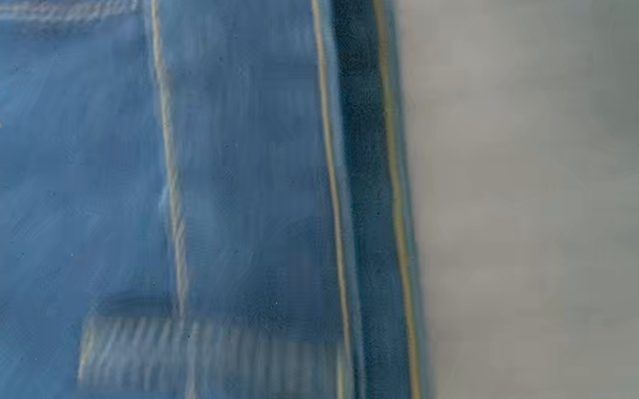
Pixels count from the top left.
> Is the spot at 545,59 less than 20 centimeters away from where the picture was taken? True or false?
True.
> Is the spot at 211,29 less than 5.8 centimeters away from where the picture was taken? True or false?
False.
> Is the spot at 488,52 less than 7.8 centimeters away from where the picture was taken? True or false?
False.
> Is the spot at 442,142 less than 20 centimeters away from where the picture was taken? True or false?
True.
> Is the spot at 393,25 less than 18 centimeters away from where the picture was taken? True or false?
True.
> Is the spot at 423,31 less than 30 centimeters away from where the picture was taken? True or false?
True.
